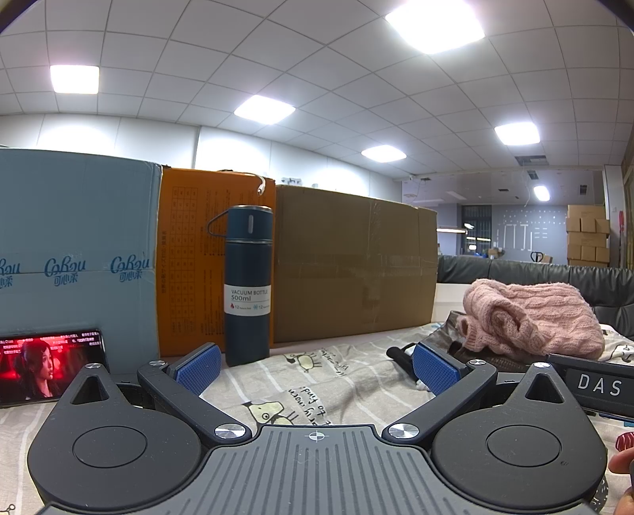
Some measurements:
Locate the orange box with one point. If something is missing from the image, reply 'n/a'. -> [190, 258]
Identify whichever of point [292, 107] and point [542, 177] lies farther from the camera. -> point [542, 177]
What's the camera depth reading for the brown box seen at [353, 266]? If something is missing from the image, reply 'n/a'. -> 56.0 cm
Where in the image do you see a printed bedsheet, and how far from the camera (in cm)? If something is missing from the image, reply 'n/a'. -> [341, 380], 29.4 cm
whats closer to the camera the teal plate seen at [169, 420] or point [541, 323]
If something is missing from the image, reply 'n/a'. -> n/a
